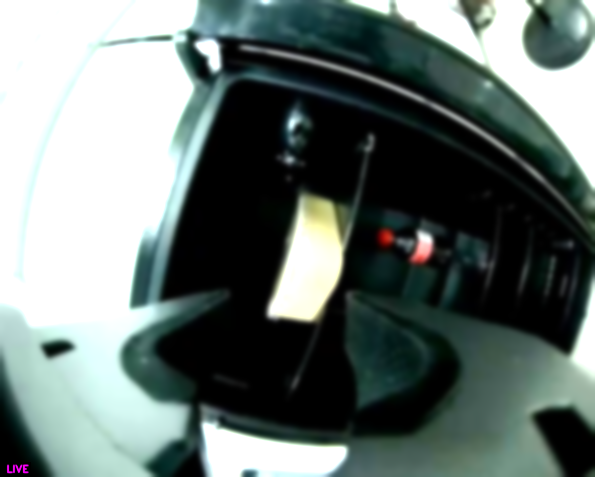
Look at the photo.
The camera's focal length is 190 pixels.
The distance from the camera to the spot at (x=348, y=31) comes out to 8.9 cm.
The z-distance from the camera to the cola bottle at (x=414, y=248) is 31.1 cm.
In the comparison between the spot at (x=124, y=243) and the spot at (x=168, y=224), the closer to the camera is the spot at (x=168, y=224).
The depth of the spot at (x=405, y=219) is 42.3 cm.
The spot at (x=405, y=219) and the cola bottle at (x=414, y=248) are 13.6 cm apart.
